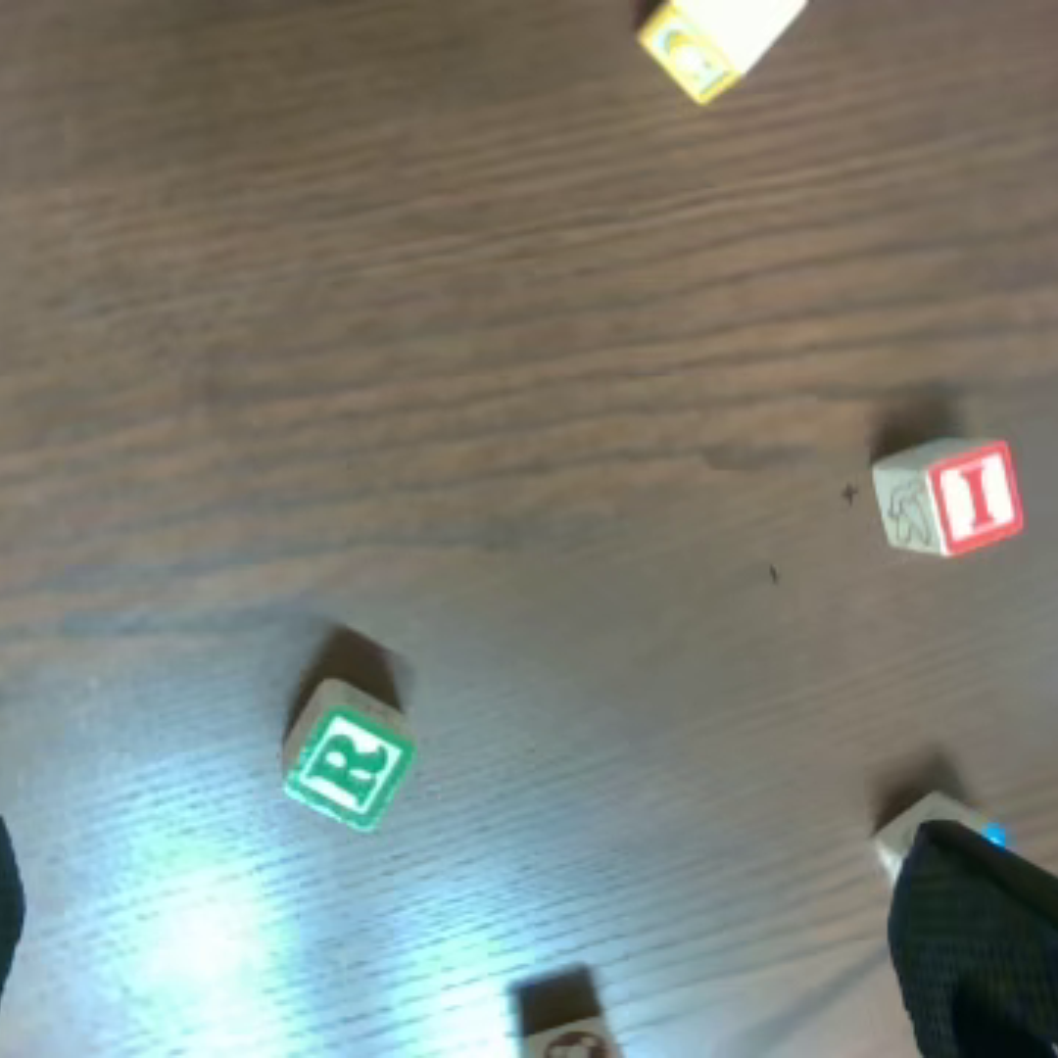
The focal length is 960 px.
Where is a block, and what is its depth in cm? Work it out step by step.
Pixel: (941, 483)
Opposite edges: (935, 441), (962, 550)
Size in pixels = √((962 - 935)² + (550 - 441)²) = 112 px
Actual size ≈ 3.6 cm
Distance from the camera = focal length · actual size / size in pixels = 960 · 3.6 / 112 = 30.9 cm
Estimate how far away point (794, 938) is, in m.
0.342
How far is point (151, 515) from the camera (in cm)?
28.8
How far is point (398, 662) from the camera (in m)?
0.307
